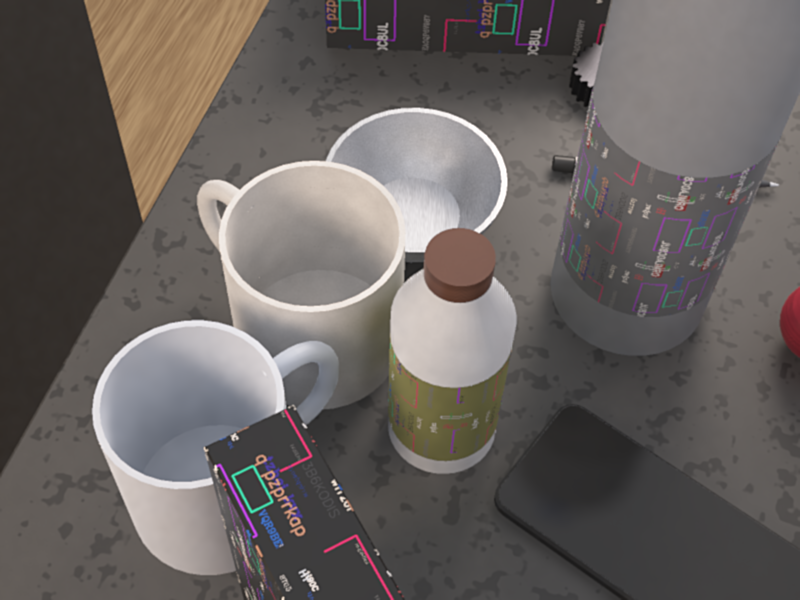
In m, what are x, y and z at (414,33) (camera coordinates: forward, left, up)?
(0.767, -0.009, 0.170)

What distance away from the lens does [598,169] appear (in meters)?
0.561

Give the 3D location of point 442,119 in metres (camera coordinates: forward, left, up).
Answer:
(0.701, -0.025, 0.106)

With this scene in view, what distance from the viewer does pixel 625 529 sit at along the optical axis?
1.948 feet

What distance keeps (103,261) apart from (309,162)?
2.832 feet

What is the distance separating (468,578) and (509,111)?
306 millimetres

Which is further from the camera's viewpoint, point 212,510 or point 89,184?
point 89,184

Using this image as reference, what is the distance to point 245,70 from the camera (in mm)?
768

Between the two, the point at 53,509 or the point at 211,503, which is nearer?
the point at 211,503

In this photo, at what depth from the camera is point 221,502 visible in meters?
0.448

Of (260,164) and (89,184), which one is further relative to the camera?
(89,184)

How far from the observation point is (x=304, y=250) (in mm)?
662

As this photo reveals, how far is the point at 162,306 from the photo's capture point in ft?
2.196

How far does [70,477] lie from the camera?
0.612 meters

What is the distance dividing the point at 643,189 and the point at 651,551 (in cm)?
17.9

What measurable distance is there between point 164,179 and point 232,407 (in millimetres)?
1236

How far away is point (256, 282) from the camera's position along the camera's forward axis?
657mm
